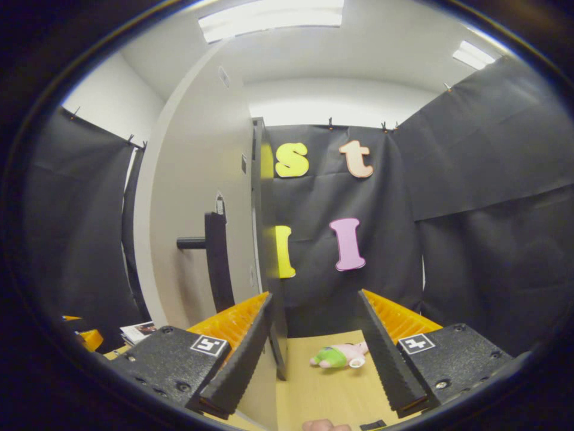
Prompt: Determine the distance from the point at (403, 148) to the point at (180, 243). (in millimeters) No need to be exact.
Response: About 1172 mm

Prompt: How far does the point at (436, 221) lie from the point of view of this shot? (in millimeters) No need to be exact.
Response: About 730 mm

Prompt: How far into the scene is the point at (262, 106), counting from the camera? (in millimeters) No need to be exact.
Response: About 1236 mm

